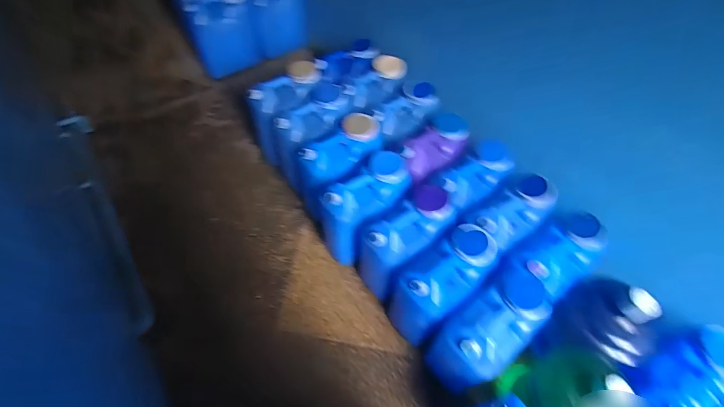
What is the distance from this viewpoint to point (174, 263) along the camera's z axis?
4.676 feet

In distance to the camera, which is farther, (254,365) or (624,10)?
(254,365)

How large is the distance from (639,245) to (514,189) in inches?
16.06

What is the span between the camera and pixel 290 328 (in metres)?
1.38

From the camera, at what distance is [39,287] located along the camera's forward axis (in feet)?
3.56

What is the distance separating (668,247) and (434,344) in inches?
29.31

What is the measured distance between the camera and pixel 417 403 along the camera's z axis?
4.059 ft

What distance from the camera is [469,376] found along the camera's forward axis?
3.345 feet

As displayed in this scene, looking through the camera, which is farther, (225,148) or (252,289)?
(225,148)

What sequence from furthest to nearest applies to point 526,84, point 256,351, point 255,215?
point 255,215, point 256,351, point 526,84

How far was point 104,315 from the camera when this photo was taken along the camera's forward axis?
1227 millimetres

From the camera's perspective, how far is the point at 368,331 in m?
1.36

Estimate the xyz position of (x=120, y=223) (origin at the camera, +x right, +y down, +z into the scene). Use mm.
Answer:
(-985, 81, 1482)

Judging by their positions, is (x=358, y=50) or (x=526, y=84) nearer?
(x=526, y=84)

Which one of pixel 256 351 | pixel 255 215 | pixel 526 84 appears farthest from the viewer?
pixel 255 215

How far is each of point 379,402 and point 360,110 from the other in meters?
1.11

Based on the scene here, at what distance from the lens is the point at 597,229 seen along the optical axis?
3.839ft

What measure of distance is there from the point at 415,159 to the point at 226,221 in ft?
2.79

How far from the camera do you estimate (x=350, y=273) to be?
5.042ft

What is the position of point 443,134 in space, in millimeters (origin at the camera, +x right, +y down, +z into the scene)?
(326, -277, 1459)

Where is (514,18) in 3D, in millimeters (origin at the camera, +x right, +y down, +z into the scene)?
(533, -646, 1265)

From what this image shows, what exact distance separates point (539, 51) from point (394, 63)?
56.7cm

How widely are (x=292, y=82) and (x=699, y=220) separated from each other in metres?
1.45
